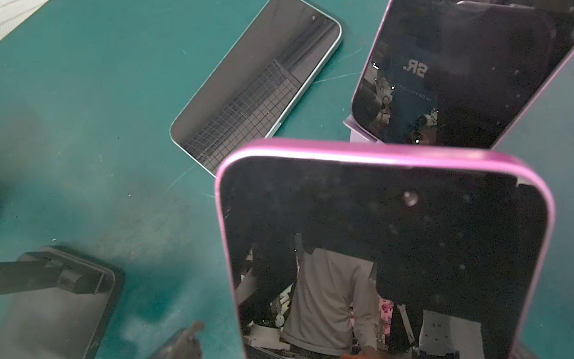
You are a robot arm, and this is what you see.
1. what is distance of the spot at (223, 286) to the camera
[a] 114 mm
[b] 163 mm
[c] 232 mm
[c] 232 mm
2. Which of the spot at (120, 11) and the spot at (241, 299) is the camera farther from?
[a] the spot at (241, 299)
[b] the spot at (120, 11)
[b] the spot at (120, 11)
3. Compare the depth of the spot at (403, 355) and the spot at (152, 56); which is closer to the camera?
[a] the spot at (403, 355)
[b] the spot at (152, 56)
[a] the spot at (403, 355)
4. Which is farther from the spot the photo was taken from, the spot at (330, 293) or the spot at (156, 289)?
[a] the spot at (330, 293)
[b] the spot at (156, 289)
[b] the spot at (156, 289)
